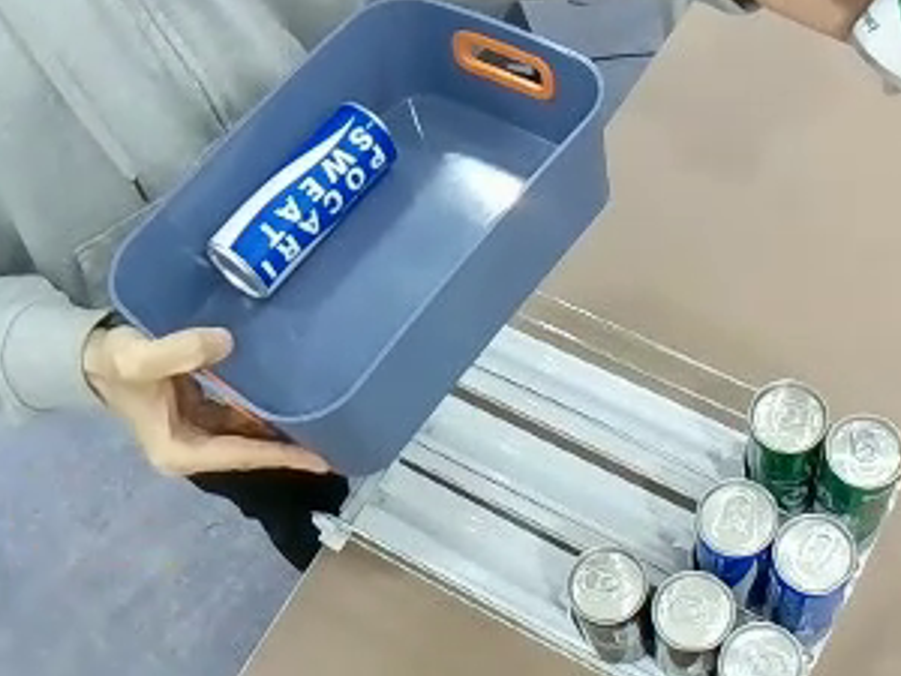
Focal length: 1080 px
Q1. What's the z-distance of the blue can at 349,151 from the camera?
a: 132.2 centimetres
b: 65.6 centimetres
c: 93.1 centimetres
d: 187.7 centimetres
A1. b

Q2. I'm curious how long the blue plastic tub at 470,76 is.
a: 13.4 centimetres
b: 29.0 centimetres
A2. b

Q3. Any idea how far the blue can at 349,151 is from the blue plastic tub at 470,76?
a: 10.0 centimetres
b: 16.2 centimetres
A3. a

